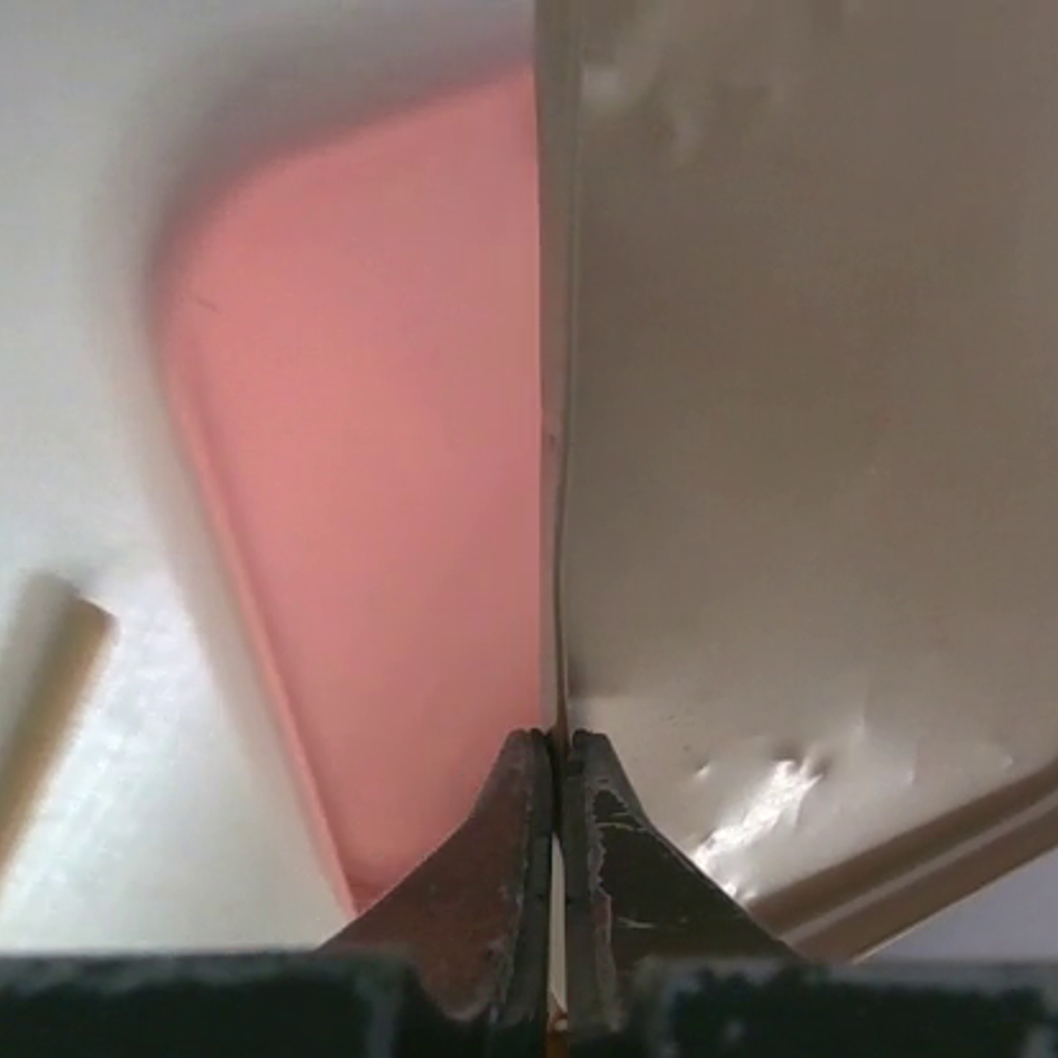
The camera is 180 mm above the table.
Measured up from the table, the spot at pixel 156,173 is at 0 mm.
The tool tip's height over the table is 108 mm.
